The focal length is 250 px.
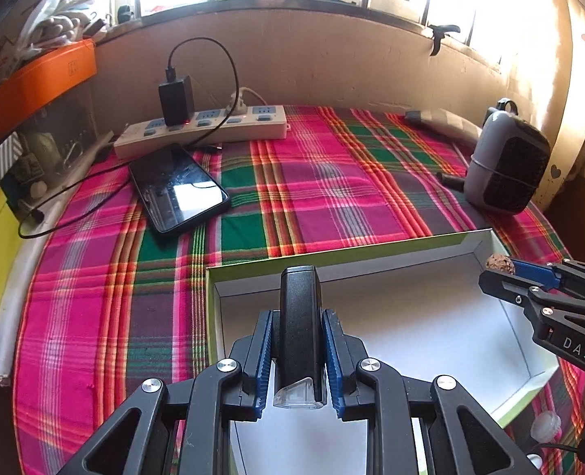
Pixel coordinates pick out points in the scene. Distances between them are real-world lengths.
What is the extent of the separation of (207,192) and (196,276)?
0.088 m

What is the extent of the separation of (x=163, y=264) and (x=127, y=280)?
35 millimetres

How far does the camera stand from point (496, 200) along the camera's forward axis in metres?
0.234

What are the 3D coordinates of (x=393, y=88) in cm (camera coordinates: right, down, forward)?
(21.3, -32.3, 43.7)

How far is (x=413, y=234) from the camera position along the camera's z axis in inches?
8.58

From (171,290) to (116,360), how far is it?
0.070 m

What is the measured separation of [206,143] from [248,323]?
254 millimetres

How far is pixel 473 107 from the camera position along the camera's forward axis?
1.520 ft

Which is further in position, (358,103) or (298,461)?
(358,103)

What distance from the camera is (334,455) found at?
10.0 centimetres

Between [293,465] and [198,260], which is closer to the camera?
[293,465]

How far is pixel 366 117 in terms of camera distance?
0.415 metres

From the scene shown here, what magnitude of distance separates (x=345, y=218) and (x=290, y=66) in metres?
0.350

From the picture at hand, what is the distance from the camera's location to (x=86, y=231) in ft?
0.658

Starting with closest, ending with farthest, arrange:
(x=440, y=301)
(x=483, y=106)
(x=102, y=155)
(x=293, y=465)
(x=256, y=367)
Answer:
(x=256, y=367) → (x=293, y=465) → (x=440, y=301) → (x=102, y=155) → (x=483, y=106)

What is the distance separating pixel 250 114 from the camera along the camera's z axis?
0.322 metres

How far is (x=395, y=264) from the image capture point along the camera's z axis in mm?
182

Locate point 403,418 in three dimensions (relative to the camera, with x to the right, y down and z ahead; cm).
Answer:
(2.9, 4.8, 4.9)

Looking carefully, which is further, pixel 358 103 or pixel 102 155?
pixel 358 103

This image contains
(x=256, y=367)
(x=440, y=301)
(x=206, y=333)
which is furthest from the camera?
(x=440, y=301)

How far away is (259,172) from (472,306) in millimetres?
246

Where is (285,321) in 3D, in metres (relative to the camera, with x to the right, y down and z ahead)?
(-0.003, 0.037, 0.106)

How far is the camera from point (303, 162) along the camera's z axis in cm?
27.9
